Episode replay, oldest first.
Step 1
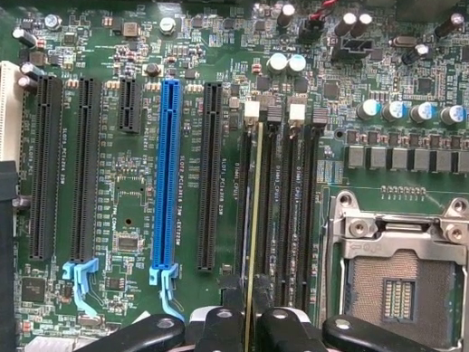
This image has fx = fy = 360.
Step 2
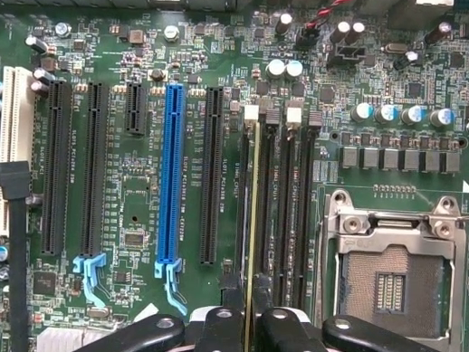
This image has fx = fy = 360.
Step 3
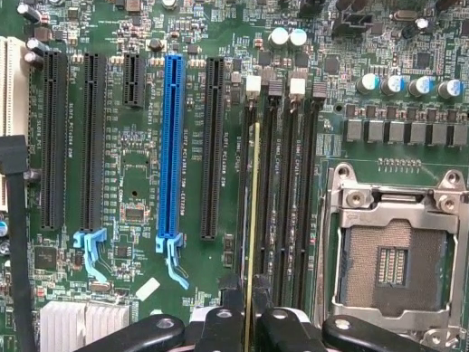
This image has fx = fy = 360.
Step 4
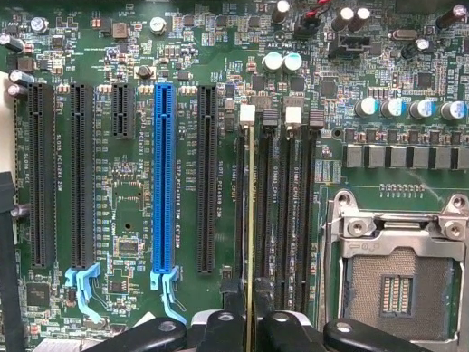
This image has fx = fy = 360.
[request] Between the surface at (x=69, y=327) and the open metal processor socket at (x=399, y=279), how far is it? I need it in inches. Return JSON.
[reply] {"answer_in": 6.7}
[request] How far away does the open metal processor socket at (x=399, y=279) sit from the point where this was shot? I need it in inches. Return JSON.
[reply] {"answer_in": 7.1}
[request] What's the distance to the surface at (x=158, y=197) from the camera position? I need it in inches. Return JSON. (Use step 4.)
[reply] {"answer_in": 6.6}
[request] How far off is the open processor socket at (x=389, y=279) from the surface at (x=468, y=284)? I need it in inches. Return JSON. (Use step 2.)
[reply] {"answer_in": 1.7}
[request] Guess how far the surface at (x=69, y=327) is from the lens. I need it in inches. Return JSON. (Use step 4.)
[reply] {"answer_in": 7.2}
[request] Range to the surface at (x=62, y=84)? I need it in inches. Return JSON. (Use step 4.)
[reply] {"answer_in": 6.8}
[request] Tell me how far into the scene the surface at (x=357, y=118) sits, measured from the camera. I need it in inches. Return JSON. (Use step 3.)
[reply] {"answer_in": 7.2}
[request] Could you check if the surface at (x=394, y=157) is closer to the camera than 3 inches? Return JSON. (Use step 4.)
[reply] {"answer": false}
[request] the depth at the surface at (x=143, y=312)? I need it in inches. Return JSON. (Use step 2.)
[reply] {"answer_in": 7.4}
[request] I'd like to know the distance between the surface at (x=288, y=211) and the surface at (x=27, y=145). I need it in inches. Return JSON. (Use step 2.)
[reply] {"answer_in": 5.5}
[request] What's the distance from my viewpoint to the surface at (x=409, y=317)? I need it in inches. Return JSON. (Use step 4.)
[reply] {"answer_in": 7.1}
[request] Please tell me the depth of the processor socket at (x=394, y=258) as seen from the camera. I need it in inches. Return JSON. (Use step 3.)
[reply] {"answer_in": 7.4}
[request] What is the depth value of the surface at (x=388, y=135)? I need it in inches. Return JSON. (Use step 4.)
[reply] {"answer_in": 6.9}
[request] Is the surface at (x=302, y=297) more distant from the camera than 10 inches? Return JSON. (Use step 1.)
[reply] {"answer": false}
